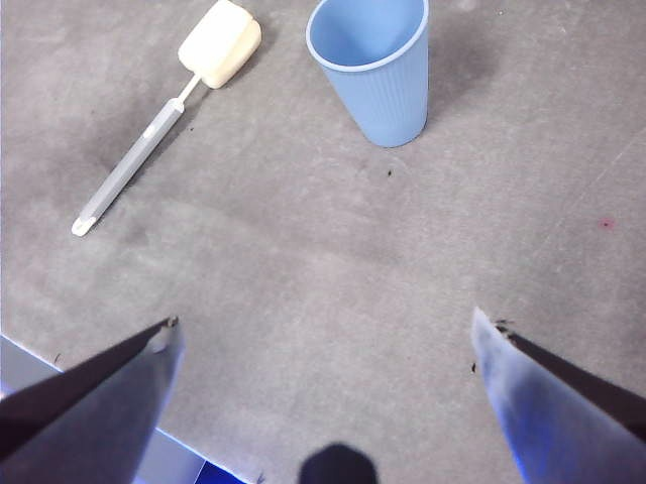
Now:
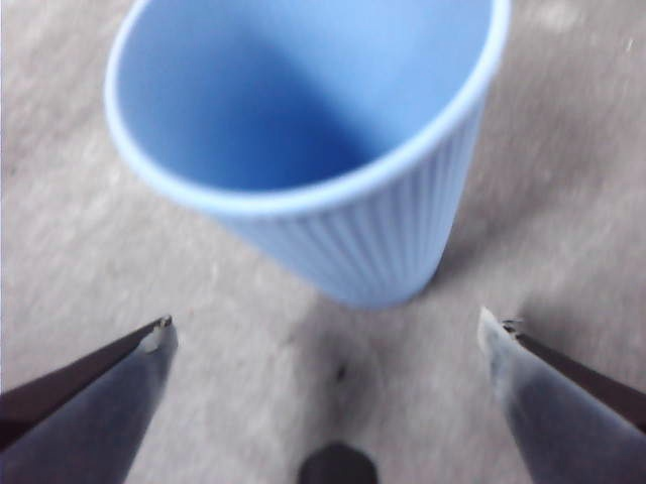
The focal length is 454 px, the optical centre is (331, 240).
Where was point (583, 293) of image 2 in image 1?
[488, 119]
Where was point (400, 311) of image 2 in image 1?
[411, 143]
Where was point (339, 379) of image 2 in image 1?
[389, 175]
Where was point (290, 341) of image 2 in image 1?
[364, 167]
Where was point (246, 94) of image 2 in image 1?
[341, 51]
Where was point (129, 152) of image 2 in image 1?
[327, 62]
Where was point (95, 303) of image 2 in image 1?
[262, 175]
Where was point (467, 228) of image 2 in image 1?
[436, 105]
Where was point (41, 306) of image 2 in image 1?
[234, 183]
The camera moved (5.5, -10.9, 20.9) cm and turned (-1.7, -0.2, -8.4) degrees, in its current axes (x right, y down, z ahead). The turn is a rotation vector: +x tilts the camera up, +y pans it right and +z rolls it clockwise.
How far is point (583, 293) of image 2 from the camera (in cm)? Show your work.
Same point in image 1: (488, 119)
Lens distortion: small
With the camera's turn undone = (488, 119) rotated by (1.7, 0.2, 8.4) degrees = (508, 129)
Parallax in y = 129 - 293 = -164 px
Pixels from centre = 129 - 240 = -111 px
Depth = (focal length * move down - pixels from centre * move ahead) / parallax = (454 * (-10.9) - (-111) * 20.9) / (-164) = (-4948.6 - (-2319.9)) / (-164) = -2628.7 / (-164) = 16.0 cm
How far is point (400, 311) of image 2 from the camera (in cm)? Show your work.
Same point in image 1: (411, 143)
Lens distortion: small
With the camera's turn undone = (411, 143) rotated by (1.7, 0.2, 8.4) degrees = (428, 142)
Parallax in y = 142 - 311 = -169 px
Pixels from centre = 142 - 240 = -98 px
Depth = (focal length * move down - pixels from centre * move ahead) / parallax = (454 * (-10.9) - (-98) * 20.9) / (-169) = (-4948.6 - (-2048.2)) / (-169) = -2900.4 / (-169) = 17.2 cm
